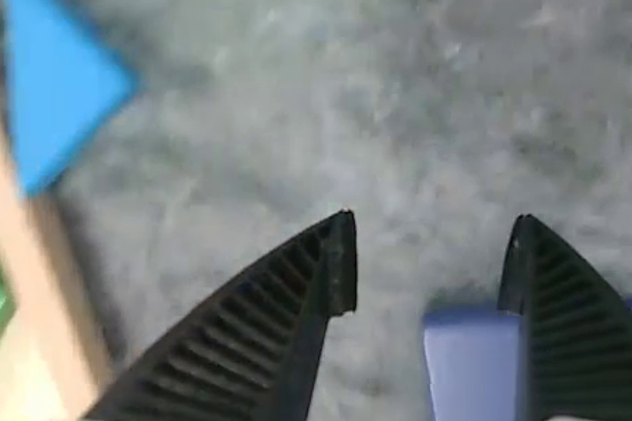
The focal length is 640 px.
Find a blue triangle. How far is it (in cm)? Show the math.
Pixel: (51, 76)
Opposite edges: (8, 80), (133, 76)
Size in the image = sqrt((133 - 8)^2 + (80 - 76)^2) = 125 px
Real size: about 2.6 cm
Depth = focal length * real size / size in the image = 640 * 2.6 / 125 = 13.3 cm
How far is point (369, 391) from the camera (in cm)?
15.7
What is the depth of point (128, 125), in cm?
14.6
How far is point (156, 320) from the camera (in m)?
0.157
